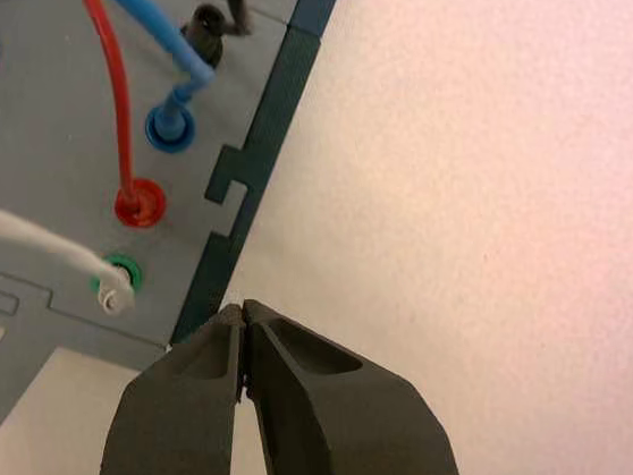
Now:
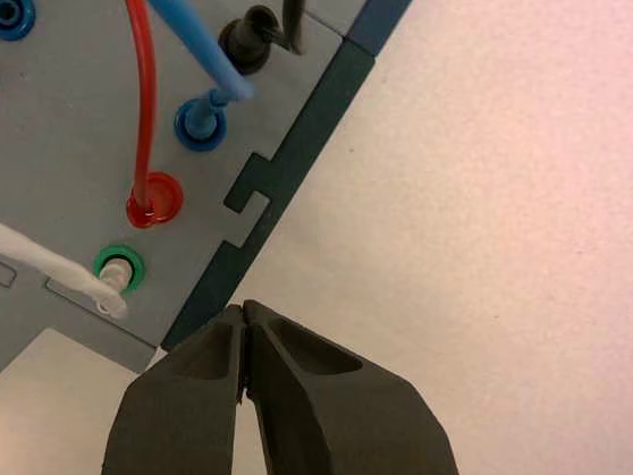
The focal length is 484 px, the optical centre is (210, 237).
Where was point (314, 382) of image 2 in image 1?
on the gripper
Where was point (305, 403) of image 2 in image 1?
on the gripper
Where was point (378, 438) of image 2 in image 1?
on the gripper
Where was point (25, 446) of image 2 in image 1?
out of view
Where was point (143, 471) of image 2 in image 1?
on the gripper
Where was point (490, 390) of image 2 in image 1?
hidden
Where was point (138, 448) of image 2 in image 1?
on the gripper
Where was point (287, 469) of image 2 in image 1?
on the gripper
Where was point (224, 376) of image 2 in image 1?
on the gripper
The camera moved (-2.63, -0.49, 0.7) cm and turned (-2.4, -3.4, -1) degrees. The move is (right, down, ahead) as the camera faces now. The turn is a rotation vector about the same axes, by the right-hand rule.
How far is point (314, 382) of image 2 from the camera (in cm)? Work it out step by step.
Match in image 1: it moves with the camera, so can't triangulate
Estimated depth ≈ 8.5 cm
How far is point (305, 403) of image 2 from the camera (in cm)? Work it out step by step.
Match in image 1: it moves with the camera, so can't triangulate
Estimated depth ≈ 7.9 cm
